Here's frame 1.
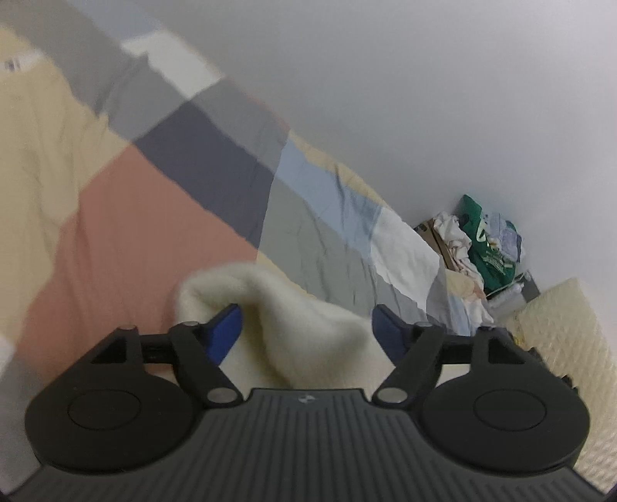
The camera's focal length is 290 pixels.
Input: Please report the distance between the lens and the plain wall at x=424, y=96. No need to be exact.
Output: 0.88 m
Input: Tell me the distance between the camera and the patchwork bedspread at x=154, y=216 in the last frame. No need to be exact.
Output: 0.24 m
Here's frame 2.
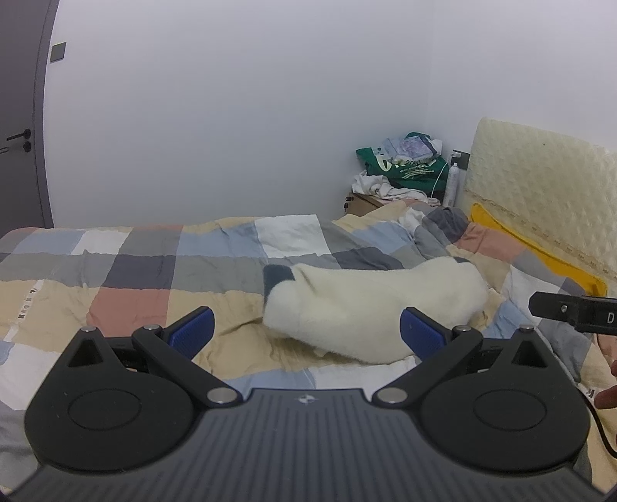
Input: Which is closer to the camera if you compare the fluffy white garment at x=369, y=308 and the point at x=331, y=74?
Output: the fluffy white garment at x=369, y=308
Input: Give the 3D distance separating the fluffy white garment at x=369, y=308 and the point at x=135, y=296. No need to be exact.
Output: 0.49 m
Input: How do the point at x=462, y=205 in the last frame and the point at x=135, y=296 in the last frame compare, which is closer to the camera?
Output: the point at x=135, y=296 in the last frame
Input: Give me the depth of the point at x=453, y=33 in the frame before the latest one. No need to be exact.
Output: 0.69 m
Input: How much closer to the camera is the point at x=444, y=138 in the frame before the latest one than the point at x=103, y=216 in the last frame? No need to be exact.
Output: 0.19 m
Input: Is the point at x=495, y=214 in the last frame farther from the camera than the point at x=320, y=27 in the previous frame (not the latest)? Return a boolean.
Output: true
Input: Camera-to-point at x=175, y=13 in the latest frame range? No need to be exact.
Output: 0.88 m
